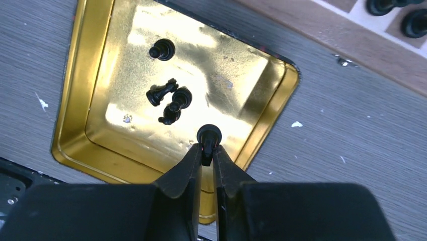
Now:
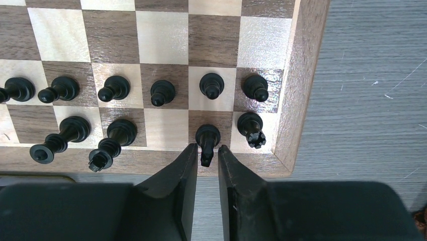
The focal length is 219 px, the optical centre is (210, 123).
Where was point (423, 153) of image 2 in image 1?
out of view
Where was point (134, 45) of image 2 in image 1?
out of view
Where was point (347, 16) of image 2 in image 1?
out of view
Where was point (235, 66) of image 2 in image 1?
out of view
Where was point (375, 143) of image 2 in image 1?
out of view
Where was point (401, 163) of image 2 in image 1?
out of view
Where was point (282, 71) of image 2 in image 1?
out of view
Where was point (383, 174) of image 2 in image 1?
out of view
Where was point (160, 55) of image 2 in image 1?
out of view
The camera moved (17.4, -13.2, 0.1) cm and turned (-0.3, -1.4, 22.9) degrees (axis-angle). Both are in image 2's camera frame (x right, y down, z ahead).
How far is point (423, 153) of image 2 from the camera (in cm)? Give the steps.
In image 1: out of view, so can't triangulate
Depth ~ 19.4 cm
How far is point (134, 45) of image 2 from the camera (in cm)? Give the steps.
In image 1: out of view, so can't triangulate
Depth ~ 13.2 cm
